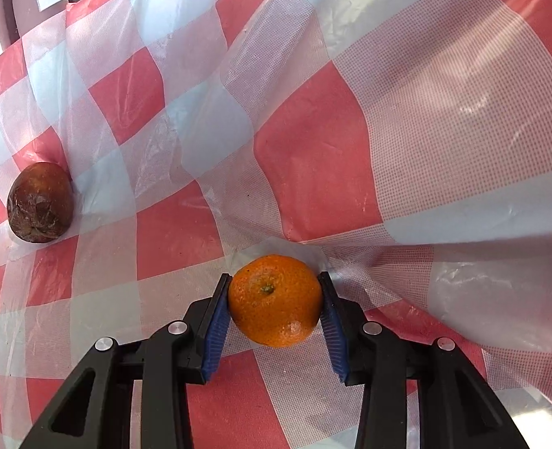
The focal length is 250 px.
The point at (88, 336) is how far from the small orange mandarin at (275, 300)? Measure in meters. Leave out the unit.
0.119
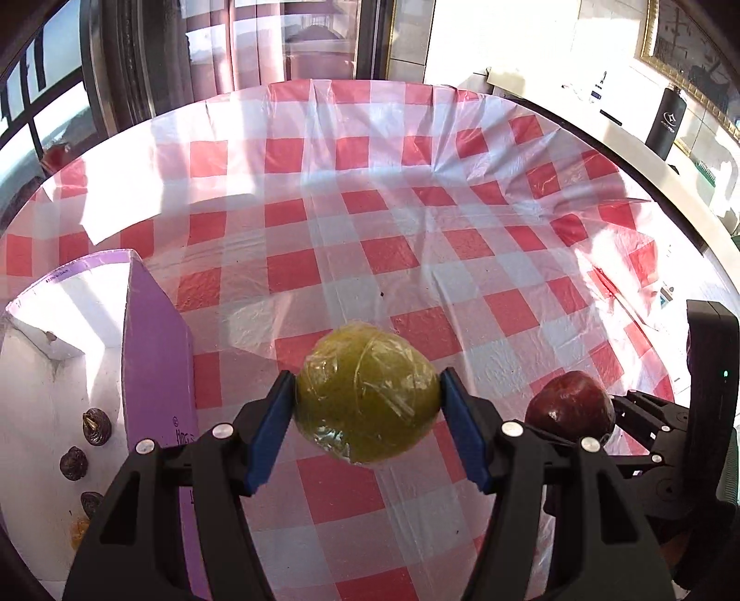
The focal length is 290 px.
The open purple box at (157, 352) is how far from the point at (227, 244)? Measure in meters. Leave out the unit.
0.204
